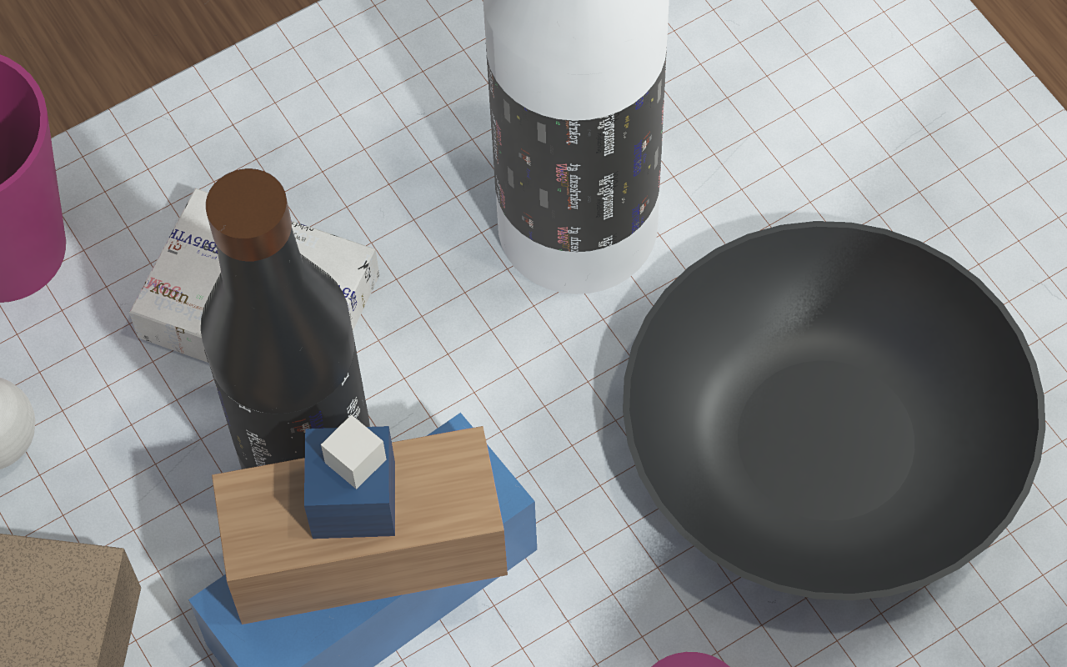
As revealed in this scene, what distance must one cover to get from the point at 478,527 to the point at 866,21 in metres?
0.378

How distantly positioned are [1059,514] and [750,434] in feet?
0.464

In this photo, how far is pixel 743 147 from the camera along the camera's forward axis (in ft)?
3.848

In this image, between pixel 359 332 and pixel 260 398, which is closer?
pixel 260 398

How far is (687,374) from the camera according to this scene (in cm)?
109.9

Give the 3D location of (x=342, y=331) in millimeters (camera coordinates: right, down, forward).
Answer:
(-76, -1, 970)

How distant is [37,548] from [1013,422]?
0.427m

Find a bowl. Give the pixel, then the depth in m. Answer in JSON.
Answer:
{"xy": [834, 410], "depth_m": 1.102}

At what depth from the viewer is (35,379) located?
3.682 feet

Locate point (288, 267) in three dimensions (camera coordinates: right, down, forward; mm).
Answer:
(-93, -25, 920)

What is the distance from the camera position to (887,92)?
118.6 centimetres

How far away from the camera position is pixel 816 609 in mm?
1062

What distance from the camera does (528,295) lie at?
1138mm

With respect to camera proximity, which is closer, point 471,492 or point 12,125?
point 471,492

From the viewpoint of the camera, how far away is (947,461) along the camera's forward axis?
1.086m

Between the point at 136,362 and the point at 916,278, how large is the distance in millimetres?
360

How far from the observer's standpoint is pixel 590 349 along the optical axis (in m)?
1.124

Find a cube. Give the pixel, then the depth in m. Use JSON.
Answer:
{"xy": [353, 452], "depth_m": 0.934}

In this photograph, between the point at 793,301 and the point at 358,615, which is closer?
the point at 358,615
